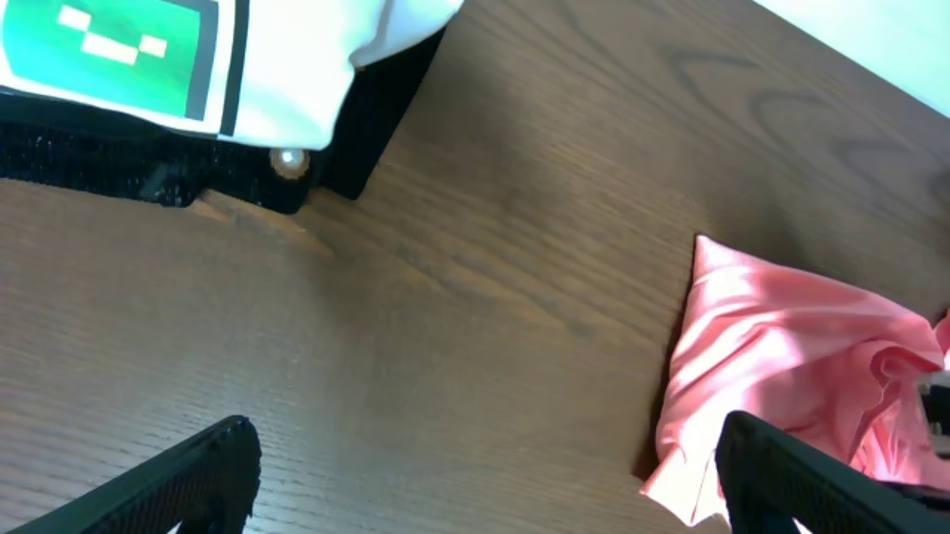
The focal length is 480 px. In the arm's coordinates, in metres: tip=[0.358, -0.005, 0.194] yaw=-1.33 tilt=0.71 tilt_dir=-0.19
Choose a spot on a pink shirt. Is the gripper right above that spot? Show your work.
Pink shirt: at (785, 370)
Spot straight below the gripper: (357, 382)
Gap right in the picture ≈ 0.324 m
Gap up in the picture ≈ 0.006 m
Picture right, in the arm's axes = (cos(yaw), sin(yaw)) = (cos(-1.33), sin(-1.33)) = (0.238, -0.971)
Picture up, in the arm's axes = (-sin(yaw), cos(yaw)) = (0.971, 0.238)
Move = gap right × picture right + gap up × picture up = 0.324 × (0.238, -0.971) + 0.006 × (0.971, 0.238) = (0.083, -0.313) m
Goal = tip + move = (0.358, -0.005) + (0.083, -0.313) = (0.441, -0.318) m
Distance to move = √(0.083² + (-0.313)²) = 0.324 m
Lined up (within 0.02 m)? 0.324 ≥ 0.02, so no
